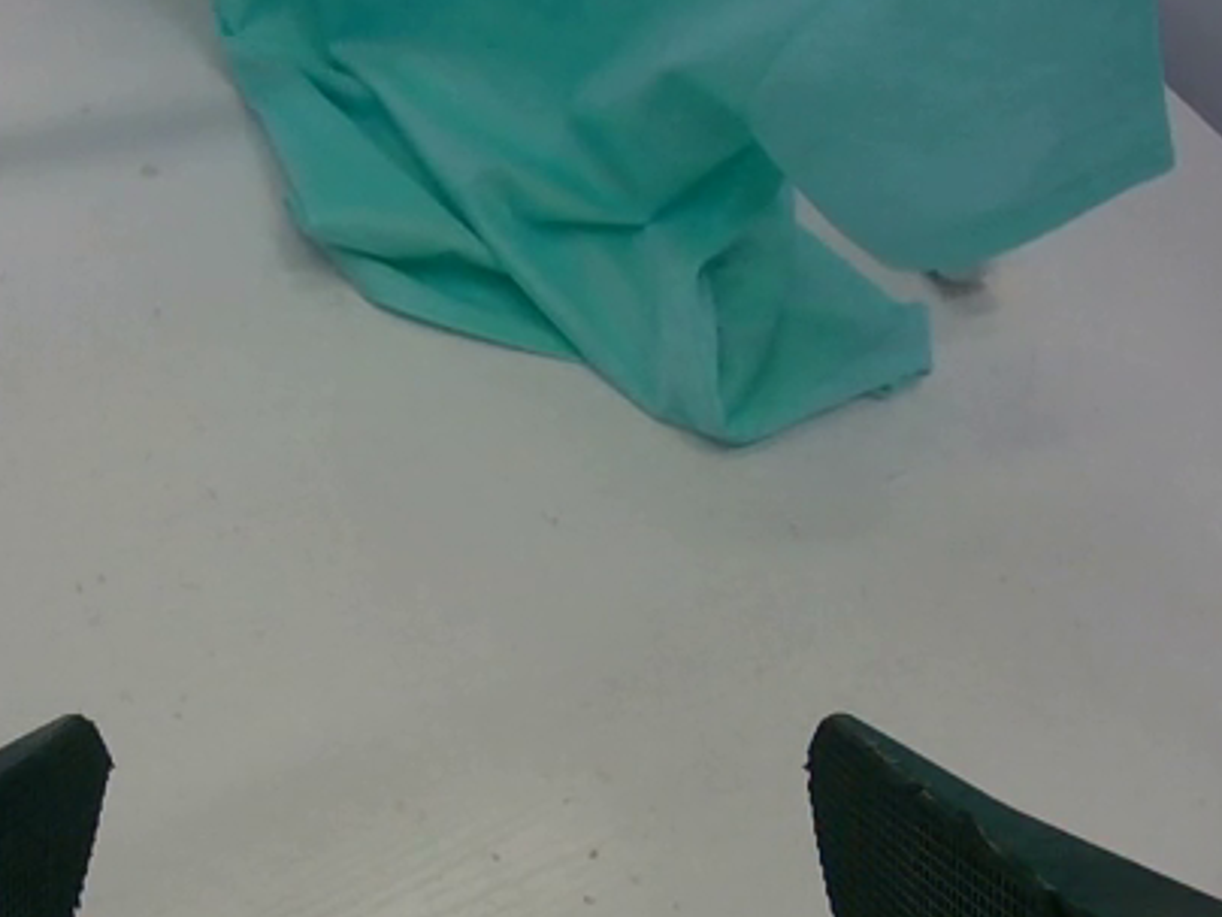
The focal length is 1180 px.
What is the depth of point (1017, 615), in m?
0.490
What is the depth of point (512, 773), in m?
0.403
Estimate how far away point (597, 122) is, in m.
0.493
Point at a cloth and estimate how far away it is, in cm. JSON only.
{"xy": [542, 92], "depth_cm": 52.4}
